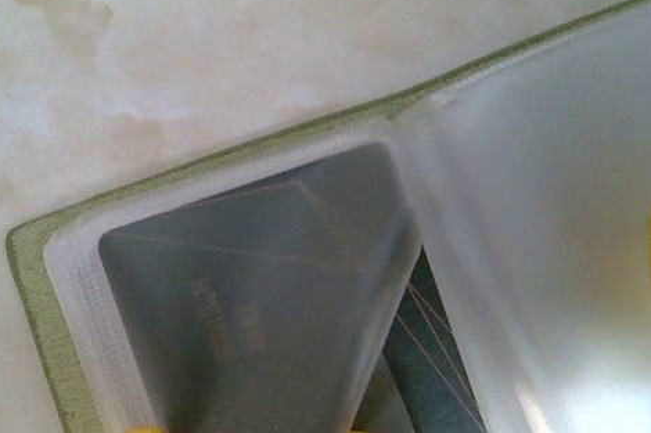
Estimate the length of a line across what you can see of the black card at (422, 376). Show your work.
Actual span ≈ 1.3 cm
Edges: (397, 385), (462, 362)
Span in the image = √((462 - 397)² + (385 - 362)²) = 69 px
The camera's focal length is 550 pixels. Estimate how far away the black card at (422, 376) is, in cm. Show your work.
Depth = focal length · actual span / span in the image = 550 · 1.3 / 69 = 10.4 cm
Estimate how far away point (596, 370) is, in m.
0.10
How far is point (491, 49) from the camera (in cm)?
11.2
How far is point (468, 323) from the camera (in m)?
0.10
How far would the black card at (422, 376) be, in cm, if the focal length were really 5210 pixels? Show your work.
Depth = focal length · actual span / span in the image = 5210 · 1.3 / 69 = 98.2 cm
